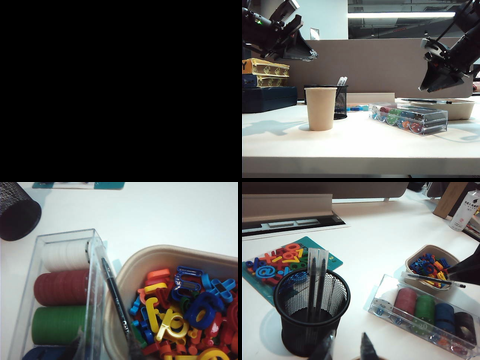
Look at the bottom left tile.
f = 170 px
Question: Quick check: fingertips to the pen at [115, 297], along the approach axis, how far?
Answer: The pen at [115, 297] is 4.5cm ahead.

